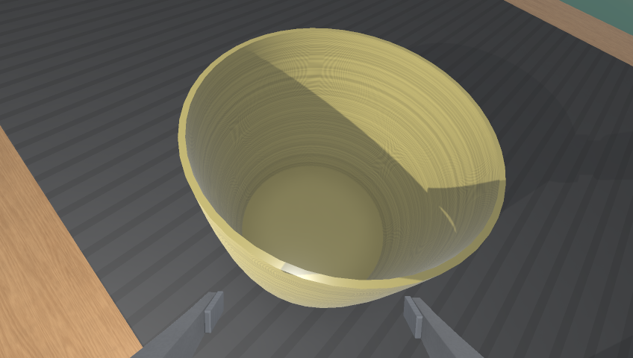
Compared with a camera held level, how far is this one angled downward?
58°

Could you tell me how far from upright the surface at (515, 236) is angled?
90°

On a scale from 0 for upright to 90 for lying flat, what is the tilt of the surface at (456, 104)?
0°

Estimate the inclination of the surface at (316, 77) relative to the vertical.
1°

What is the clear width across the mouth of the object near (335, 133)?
22.5 cm

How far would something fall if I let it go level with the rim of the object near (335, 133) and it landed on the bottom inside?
20.2 cm

